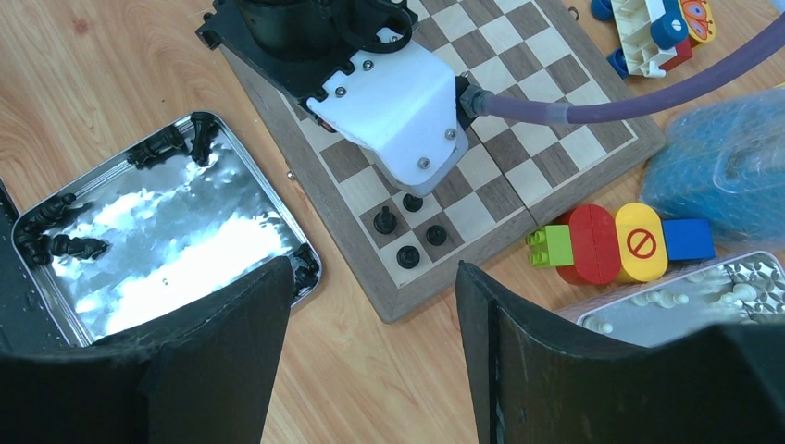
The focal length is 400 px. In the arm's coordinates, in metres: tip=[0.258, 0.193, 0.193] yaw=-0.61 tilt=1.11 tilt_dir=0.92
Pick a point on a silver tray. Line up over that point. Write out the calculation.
Silver tray: pixel (194, 222)
Going straight down, the gripper lands at: (365, 290)
Gap right in the image ≈ -0.140 m
Gap up in the image ≈ 0.056 m
Image right, in the arm's axes = (cos(yaw), sin(yaw)) = (cos(-0.61), sin(-0.61)) = (0.820, -0.573)
Image up, in the arm's axes = (-sin(yaw), cos(yaw)) = (0.573, 0.820)
Move = gap right × image right + gap up × image up = -0.140 × (0.820, -0.573) + 0.056 × (0.573, 0.820) = (-0.083, 0.126) m
Goal = tip + move = (0.258, 0.193) + (-0.083, 0.126) = (0.175, 0.319) m
Distance to move = √((-0.083)² + 0.126²) = 0.151 m
Lined up already (within 0.02 m)? 0.151 ≥ 0.02, so no
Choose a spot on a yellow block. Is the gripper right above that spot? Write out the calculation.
Yellow block: pixel (639, 222)
Going straight down, the gripper lands at: (365, 290)
Gap right in the image ≈ 0.217 m
Gap up in the image ≈ 0.053 m
Image right, in the arm's axes = (cos(yaw), sin(yaw)) = (cos(-0.61), sin(-0.61)) = (0.820, -0.573)
Image up, in the arm's axes = (-sin(yaw), cos(yaw)) = (0.573, 0.820)
Move = gap right × image right + gap up × image up = 0.217 × (0.820, -0.573) + 0.053 × (0.573, 0.820) = (0.208, -0.081) m
Goal = tip + move = (0.258, 0.193) + (0.208, -0.081) = (0.466, 0.112) m
Distance to move = √(0.208² + (-0.081)²) = 0.223 m
Lined up (within 0.02 m)? 0.223 ≥ 0.02, so no
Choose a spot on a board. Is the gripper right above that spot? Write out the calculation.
Board: pixel (514, 43)
Going straight down, the gripper lands at: (365, 290)
Gap right in the image ≈ 0.128 m
Gap up in the image ≈ 0.213 m
Image right, in the arm's axes = (cos(yaw), sin(yaw)) = (cos(-0.61), sin(-0.61)) = (0.820, -0.573)
Image up, in the arm's axes = (-sin(yaw), cos(yaw)) = (0.573, 0.820)
Move = gap right × image right + gap up × image up = 0.128 × (0.820, -0.573) + 0.213 × (0.573, 0.820) = (0.227, 0.101) m
Goal = tip + move = (0.258, 0.193) + (0.227, 0.101) = (0.485, 0.294) m
Distance to move = √(0.227² + 0.101²) = 0.248 m
Lined up (within 0.02 m)? 0.248 ≥ 0.02, so no
